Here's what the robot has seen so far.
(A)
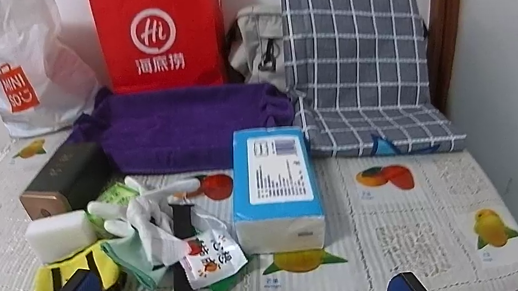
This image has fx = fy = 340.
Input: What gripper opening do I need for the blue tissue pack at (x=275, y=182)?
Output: Best guess: 8.8 cm.
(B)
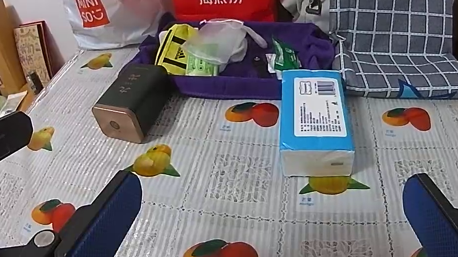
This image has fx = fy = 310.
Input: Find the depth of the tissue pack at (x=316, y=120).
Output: Estimated at 38.4 cm.
